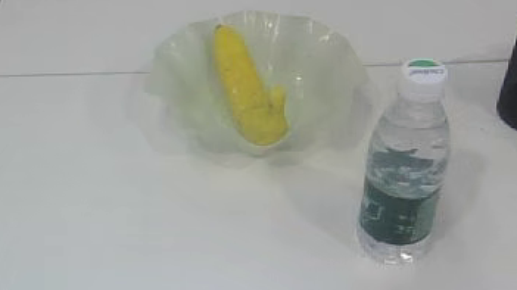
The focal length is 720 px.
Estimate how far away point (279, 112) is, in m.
0.656
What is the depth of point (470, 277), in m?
0.594
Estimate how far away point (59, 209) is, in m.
0.667
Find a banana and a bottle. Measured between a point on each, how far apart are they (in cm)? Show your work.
Banana: at (257, 106), depth ≈ 68.7 cm
Bottle: at (407, 158), depth ≈ 53.2 cm
Offset across the image ≈ 11.3 cm
Depth offset = 68.7 - 53.2 = 15.5 cm
Distance = √(offset across the image² + depth offset²) = √(11.3² + 15.5²) = 19.2 cm
